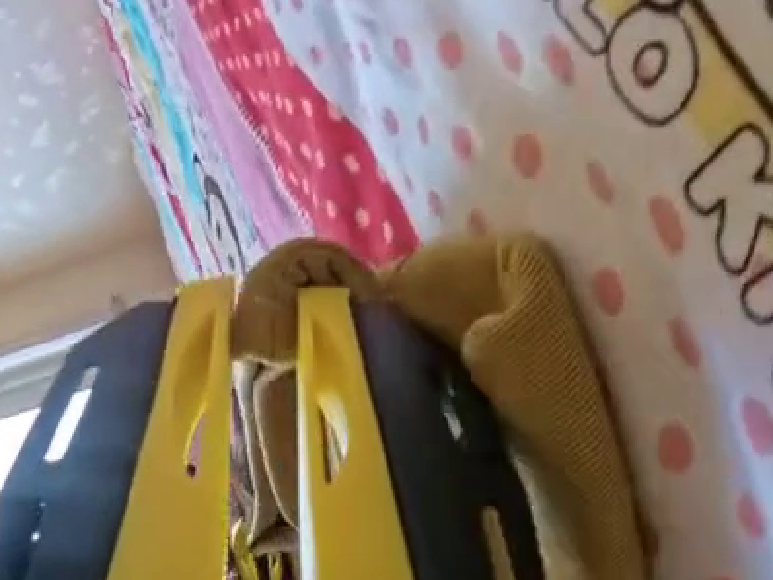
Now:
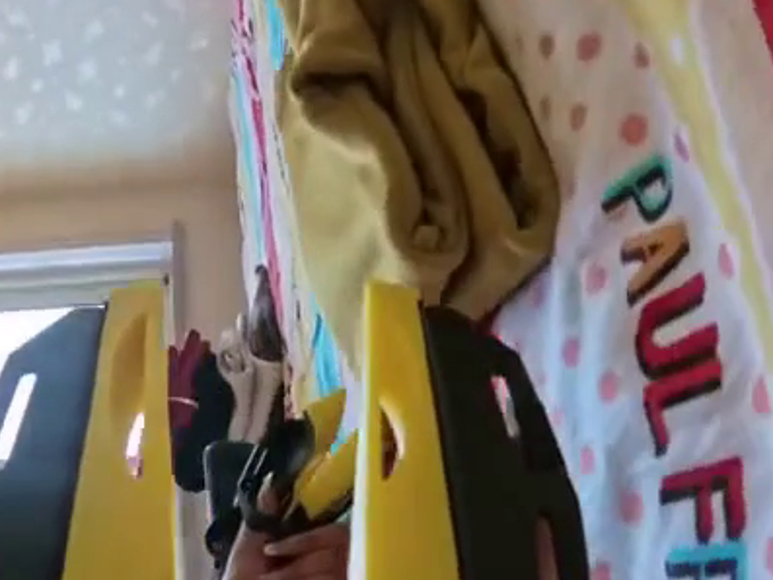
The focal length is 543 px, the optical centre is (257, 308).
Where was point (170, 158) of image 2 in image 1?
[92, 229]
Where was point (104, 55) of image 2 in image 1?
out of view
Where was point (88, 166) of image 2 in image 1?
[6, 261]
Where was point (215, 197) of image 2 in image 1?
[148, 256]
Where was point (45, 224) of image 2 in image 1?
out of view
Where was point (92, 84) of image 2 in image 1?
out of view
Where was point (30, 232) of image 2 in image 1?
out of view
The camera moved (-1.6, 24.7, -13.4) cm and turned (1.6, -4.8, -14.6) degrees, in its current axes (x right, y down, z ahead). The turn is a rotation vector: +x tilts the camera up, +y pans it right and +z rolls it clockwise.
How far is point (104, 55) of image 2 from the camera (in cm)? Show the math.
Match in image 1: out of view, so can't triangulate
Depth ≈ 163.4 cm
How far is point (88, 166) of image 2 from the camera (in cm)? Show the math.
Match in image 1: (6, 261)
Lens distortion: too large to triangulate
Depth ≈ 209.9 cm
